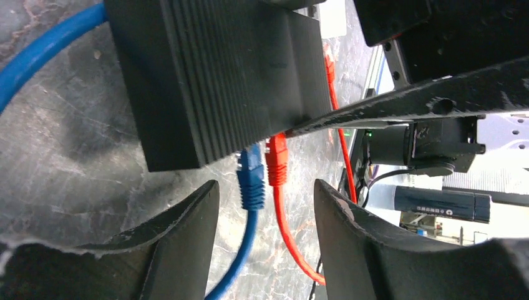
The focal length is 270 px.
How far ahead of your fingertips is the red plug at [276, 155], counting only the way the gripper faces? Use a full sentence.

In the pointing direction, the distance still to close between the jaws and the red plug at [276, 155] is 0.6 inches.

